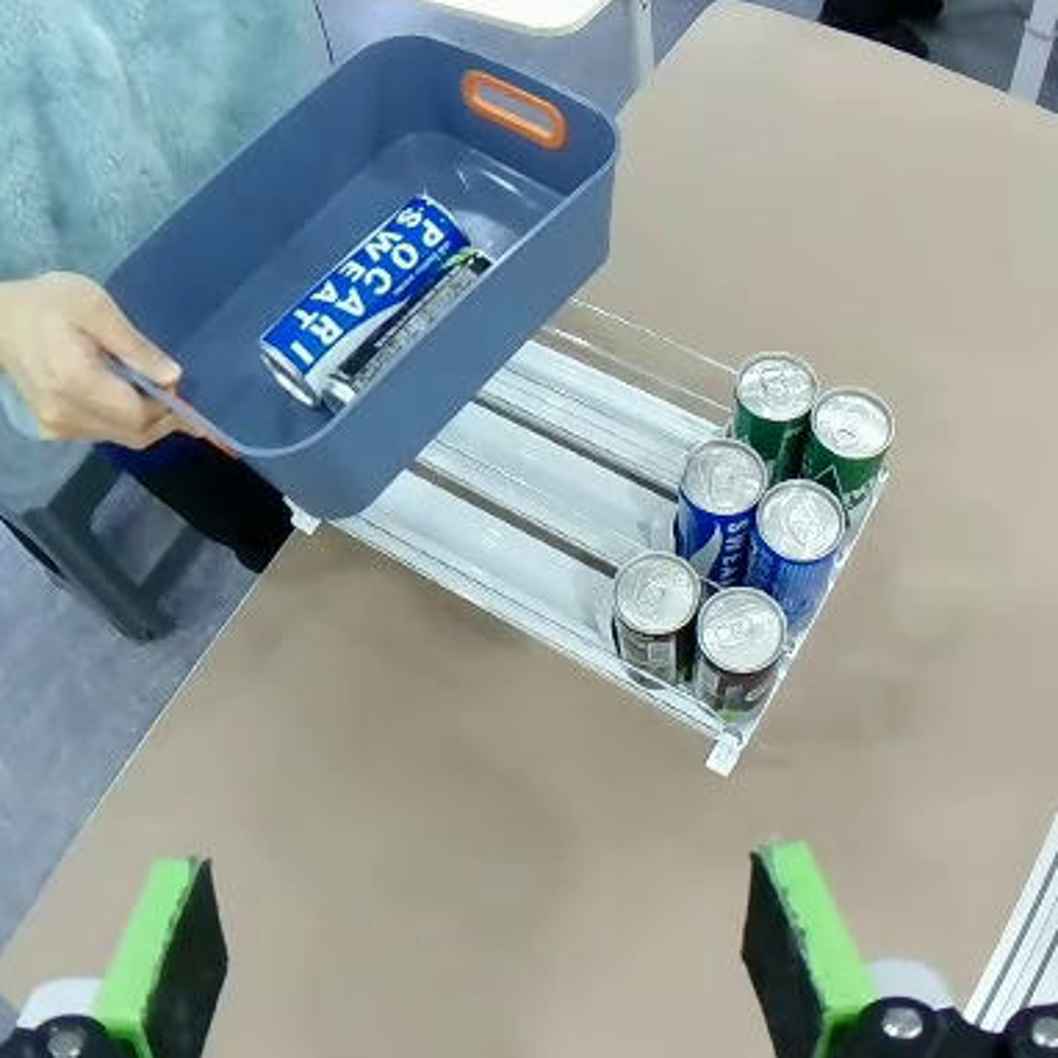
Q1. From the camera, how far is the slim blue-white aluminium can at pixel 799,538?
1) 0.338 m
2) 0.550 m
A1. 2

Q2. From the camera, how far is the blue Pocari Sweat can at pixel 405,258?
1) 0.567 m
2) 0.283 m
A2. 1

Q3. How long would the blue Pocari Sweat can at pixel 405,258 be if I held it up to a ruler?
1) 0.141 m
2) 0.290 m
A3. 1

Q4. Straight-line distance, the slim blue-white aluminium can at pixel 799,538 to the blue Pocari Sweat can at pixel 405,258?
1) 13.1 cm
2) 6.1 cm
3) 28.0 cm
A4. 3

